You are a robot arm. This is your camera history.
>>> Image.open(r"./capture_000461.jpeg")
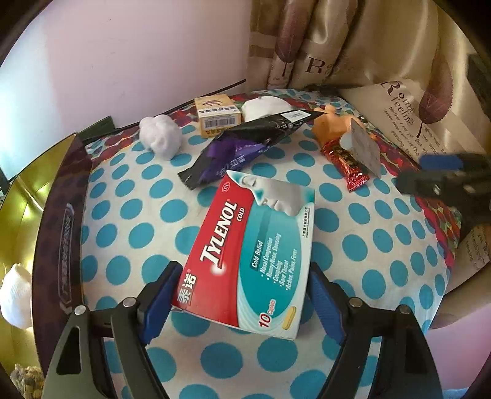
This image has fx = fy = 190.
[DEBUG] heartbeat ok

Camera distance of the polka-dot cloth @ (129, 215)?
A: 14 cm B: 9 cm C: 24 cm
A

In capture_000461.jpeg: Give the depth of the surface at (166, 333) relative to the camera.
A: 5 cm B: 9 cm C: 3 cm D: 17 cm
B

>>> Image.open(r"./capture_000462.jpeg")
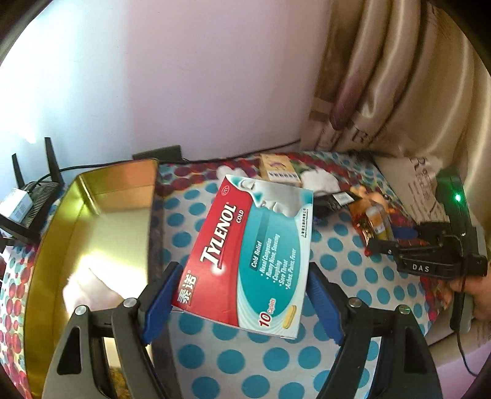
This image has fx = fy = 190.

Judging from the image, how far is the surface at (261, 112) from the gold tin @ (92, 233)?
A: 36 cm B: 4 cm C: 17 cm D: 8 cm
A

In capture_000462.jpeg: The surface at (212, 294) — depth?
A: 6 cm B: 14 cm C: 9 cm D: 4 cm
C

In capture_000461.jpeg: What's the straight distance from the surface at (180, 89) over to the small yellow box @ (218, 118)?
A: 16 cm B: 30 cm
A

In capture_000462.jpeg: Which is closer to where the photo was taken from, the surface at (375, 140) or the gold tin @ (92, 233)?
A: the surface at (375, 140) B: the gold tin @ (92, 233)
B

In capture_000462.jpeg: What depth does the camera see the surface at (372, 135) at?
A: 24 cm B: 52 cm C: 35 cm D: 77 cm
C

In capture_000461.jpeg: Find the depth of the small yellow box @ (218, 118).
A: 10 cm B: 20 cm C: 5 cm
B

